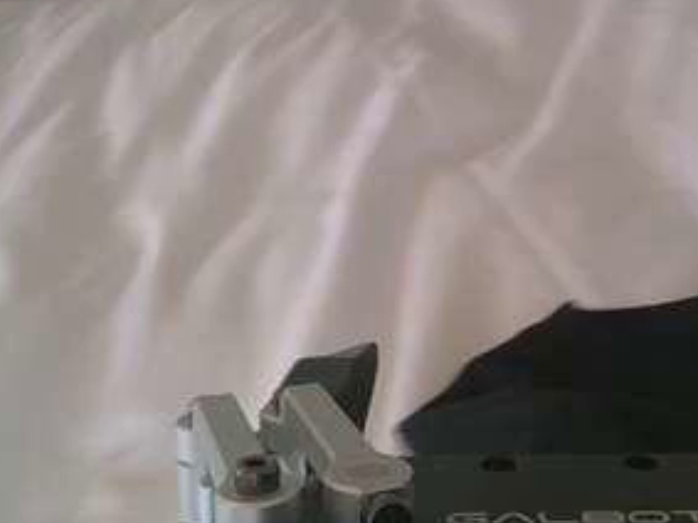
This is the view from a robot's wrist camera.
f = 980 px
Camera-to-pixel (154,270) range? approximately 53.4 centimeters
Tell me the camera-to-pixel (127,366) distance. approximately 46.2 centimeters
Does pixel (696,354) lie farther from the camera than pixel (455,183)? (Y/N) N
